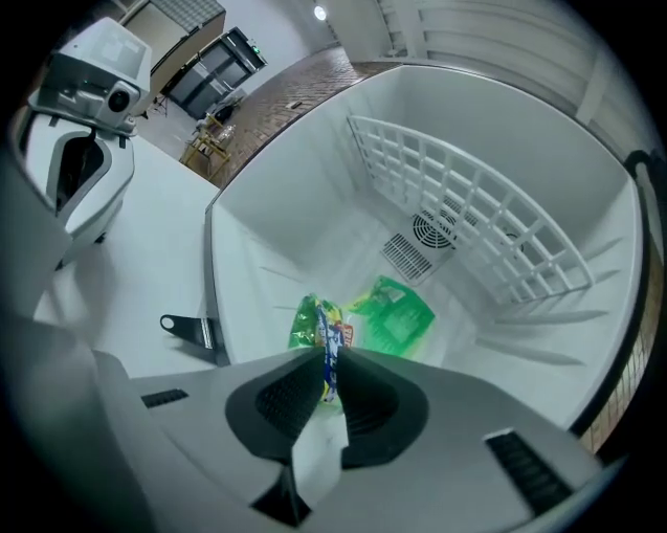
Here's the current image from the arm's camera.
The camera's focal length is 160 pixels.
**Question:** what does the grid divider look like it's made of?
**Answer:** it looks like white plastic or coated wire.

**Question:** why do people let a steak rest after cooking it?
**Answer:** resting helps the meat hold on to its juices when you cut it.

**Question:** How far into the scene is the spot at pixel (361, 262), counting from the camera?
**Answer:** 0.289 meters

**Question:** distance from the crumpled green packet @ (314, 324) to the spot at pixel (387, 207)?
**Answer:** 0.266 meters

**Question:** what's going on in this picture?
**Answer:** a gripper is holding a shiny, colourful packet over an open white bin-like container with a grid divider and another green packet inside.

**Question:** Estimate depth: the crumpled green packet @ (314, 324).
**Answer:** 0.126 meters

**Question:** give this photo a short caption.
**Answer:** a gripper with a bright packet at an open white container.

